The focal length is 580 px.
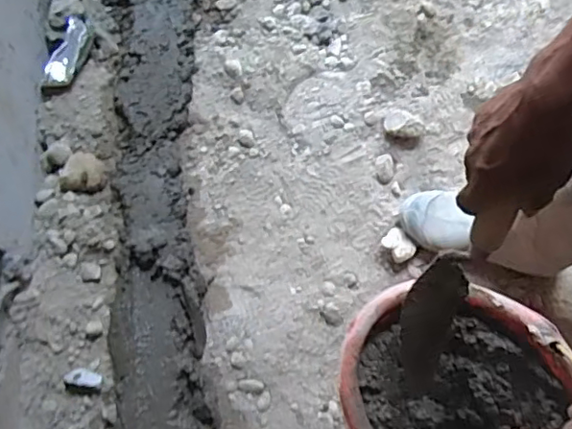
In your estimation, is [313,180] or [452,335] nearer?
[452,335]

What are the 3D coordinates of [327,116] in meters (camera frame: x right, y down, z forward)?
(0.074, -0.175, 1.039)

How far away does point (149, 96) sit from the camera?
3.258ft

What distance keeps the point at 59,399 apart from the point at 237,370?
27.2 centimetres

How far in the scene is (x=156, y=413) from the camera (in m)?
0.88

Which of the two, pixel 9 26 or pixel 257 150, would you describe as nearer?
pixel 9 26

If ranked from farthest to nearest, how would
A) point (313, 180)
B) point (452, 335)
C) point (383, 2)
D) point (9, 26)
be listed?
point (383, 2) > point (313, 180) > point (9, 26) > point (452, 335)

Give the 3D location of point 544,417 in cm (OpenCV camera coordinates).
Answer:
(30.0, 23.6, 68.5)

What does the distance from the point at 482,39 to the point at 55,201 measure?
0.82 m

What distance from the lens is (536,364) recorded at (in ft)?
2.22

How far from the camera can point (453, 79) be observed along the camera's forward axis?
1.08 meters

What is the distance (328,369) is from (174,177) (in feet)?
1.32

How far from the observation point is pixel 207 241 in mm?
957

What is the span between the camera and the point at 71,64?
3.239 feet

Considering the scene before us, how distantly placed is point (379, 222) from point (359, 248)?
5.7cm

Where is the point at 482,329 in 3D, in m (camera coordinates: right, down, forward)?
(0.228, 0.134, 0.684)

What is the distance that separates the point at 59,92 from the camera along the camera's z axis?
986 mm

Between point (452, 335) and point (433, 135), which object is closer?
point (452, 335)

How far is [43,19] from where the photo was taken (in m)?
1.04

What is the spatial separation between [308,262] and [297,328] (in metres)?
0.11

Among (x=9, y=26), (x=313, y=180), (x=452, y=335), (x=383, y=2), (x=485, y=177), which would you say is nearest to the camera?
(x=485, y=177)

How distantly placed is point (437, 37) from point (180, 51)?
0.48 metres

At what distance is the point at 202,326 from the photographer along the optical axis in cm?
91.4
